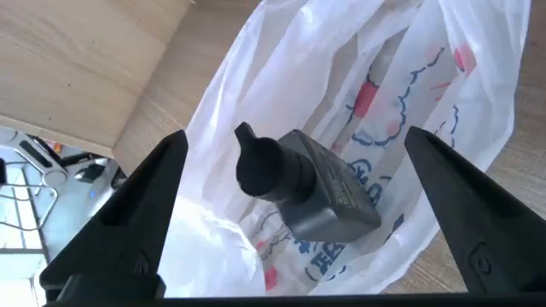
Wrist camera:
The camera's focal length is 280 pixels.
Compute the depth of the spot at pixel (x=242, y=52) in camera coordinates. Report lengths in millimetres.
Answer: 255
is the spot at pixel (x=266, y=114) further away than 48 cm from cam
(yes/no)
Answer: no
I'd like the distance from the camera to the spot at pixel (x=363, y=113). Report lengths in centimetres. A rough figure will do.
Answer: 26
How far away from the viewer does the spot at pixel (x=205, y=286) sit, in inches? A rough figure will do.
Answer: 8
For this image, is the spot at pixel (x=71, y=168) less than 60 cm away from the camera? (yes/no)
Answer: no
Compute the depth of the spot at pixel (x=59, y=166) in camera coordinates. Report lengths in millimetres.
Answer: 1399
